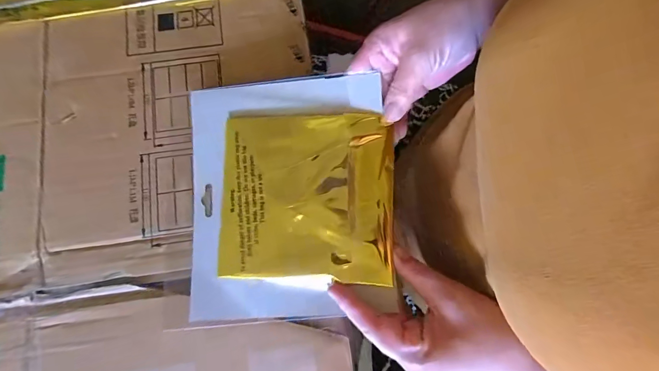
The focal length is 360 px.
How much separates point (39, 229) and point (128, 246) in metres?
0.08

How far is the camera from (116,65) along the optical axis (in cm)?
33.5

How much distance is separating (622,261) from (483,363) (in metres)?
0.13

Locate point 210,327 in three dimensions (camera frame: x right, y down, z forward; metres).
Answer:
(-0.095, 0.112, 0.284)

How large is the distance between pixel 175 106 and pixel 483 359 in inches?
12.48

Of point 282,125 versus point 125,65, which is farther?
point 125,65

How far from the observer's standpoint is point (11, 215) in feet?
1.01

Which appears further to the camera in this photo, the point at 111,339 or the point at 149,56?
the point at 149,56

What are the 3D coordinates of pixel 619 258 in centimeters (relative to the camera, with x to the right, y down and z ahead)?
(11.2, 2.8, 13.8)

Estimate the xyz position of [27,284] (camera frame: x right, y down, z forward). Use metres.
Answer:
(-0.248, 0.082, 0.294)

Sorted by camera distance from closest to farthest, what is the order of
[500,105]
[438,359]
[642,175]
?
[642,175]
[500,105]
[438,359]

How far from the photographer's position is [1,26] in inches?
13.47

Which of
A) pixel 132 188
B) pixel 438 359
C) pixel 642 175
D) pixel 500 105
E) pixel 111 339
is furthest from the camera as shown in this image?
pixel 132 188

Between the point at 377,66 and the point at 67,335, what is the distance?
1.085ft

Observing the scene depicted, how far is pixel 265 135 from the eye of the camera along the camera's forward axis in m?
0.30

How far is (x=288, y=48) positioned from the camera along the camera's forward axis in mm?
348

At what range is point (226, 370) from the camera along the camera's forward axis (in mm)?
276

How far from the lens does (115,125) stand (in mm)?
323

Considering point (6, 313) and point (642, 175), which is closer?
point (642, 175)

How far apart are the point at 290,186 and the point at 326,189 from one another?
3.0 centimetres

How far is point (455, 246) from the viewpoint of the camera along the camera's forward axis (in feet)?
0.97

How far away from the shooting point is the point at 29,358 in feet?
0.92

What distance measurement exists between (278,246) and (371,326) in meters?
0.09
